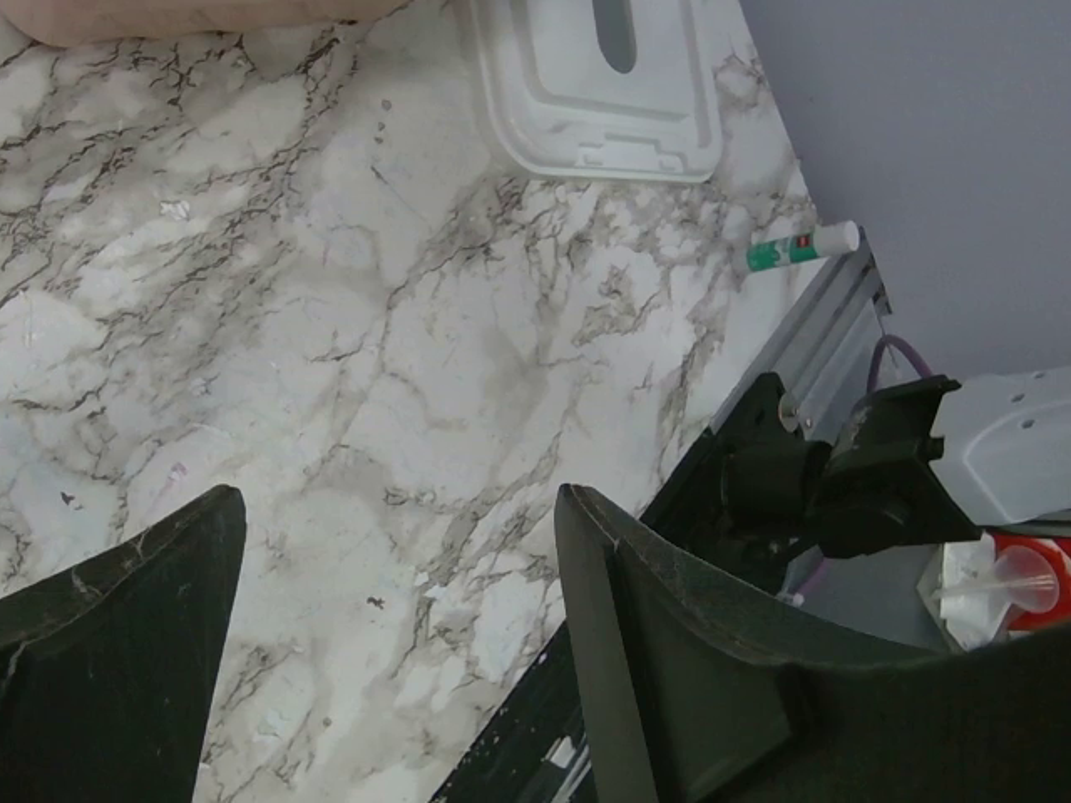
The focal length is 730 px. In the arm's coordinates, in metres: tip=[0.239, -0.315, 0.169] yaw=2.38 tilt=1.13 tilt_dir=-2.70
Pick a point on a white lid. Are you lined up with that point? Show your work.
White lid: pixel (586, 121)
Going straight down, the gripper lands at: (164, 504)
Offset right in the picture: about 0.217 m
Offset up in the picture: about 0.218 m
Picture right, in the arm's axes = (cos(yaw), sin(yaw)) = (cos(2.38), sin(2.38)) = (-0.724, 0.690)
Picture up, in the arm's axes = (-sin(yaw), cos(yaw)) = (-0.690, -0.724)
Move = offset right * picture right + offset up * picture up = 0.217 * (-0.724, 0.690) + 0.218 * (-0.690, -0.724) = (-0.308, -0.008) m
Goal = tip + move = (0.239, -0.315) + (-0.308, -0.008) = (-0.069, -0.323) m
Length of the move = sqrt((-0.308)^2 + (-0.008)^2) = 0.308 m
Lined up (within 0.02 m)? 0.308 >= 0.02, so no
